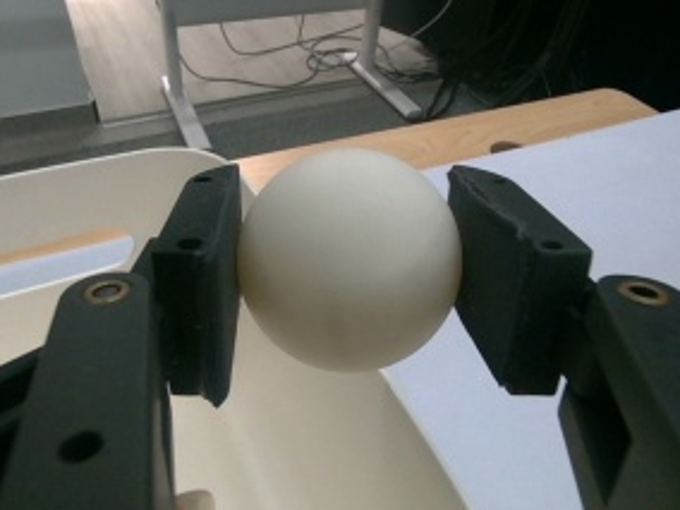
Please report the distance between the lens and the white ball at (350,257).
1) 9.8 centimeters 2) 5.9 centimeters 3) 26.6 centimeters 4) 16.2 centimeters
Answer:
1
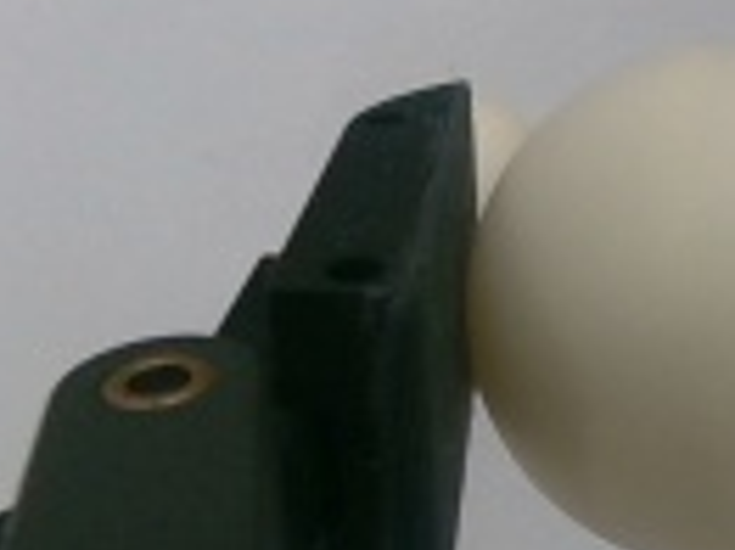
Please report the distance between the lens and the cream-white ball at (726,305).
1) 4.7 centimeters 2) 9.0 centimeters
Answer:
2
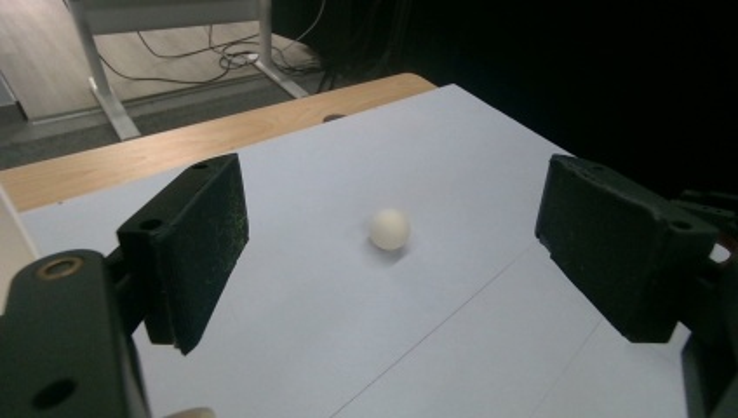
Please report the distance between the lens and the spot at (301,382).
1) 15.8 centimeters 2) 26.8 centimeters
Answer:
2
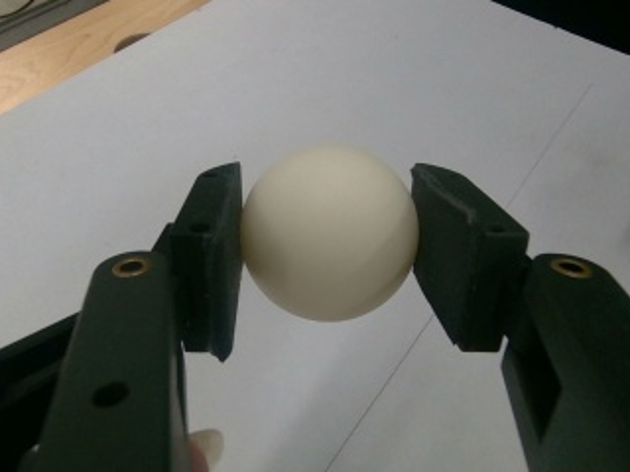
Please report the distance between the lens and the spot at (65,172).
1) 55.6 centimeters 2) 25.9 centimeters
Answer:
2
